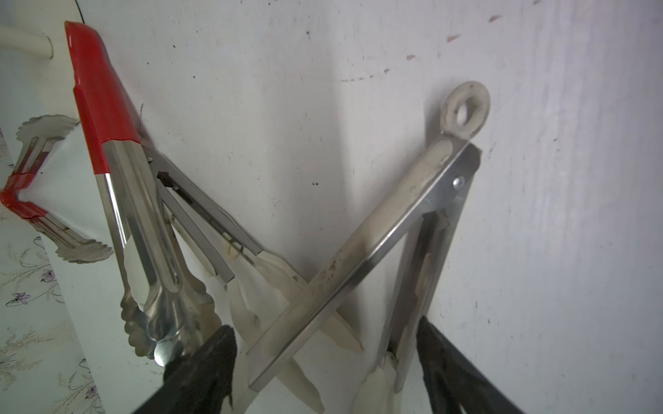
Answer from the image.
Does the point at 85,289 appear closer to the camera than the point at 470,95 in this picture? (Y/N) N
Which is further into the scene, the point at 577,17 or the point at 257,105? the point at 257,105
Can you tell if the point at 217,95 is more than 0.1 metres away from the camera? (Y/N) Y
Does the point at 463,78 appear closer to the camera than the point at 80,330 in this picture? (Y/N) Y
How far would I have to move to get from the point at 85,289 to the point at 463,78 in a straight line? 0.53 metres
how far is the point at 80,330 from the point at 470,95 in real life 0.63 metres
